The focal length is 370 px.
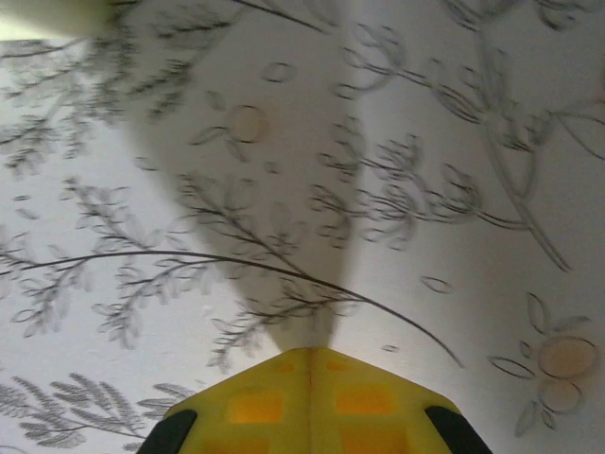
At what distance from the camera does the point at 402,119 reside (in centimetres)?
8.3

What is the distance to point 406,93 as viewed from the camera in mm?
82

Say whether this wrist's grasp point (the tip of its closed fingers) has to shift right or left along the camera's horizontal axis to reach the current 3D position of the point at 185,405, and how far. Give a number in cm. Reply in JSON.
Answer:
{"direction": "left", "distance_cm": 2.3}

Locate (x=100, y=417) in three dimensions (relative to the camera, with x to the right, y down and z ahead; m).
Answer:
(-0.059, 0.055, 0.106)

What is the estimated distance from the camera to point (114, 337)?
101 mm

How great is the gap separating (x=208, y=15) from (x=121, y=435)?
0.379 feet

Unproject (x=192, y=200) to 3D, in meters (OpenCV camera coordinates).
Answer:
(-0.028, -0.006, 0.092)

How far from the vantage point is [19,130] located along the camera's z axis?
95 mm

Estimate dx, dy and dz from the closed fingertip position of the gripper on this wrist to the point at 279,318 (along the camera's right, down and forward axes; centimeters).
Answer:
(-0.8, -1.2, 0.1)

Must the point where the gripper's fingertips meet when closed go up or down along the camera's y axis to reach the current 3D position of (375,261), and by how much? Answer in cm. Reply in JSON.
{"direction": "up", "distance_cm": 2.7}

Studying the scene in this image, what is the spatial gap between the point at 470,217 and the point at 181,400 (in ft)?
0.294

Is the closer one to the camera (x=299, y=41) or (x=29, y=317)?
(x=299, y=41)

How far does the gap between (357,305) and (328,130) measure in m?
0.043

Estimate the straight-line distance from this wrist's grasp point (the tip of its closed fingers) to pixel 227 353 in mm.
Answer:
22

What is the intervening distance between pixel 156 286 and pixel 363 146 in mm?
64

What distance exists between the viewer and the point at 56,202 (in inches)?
3.81

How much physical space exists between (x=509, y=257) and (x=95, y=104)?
0.106 m

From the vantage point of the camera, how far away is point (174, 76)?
0.287 ft

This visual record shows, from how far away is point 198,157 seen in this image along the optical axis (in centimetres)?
9.0

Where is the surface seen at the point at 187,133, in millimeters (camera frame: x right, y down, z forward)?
(-29, -23, 89)

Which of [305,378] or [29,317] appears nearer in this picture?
[305,378]

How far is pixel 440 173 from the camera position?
0.274 ft

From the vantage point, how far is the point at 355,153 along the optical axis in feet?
0.279

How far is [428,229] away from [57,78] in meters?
0.099
